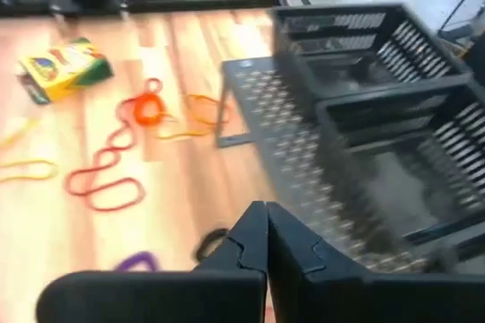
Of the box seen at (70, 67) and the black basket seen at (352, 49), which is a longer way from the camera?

The box

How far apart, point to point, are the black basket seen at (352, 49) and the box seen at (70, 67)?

About 0.375 meters

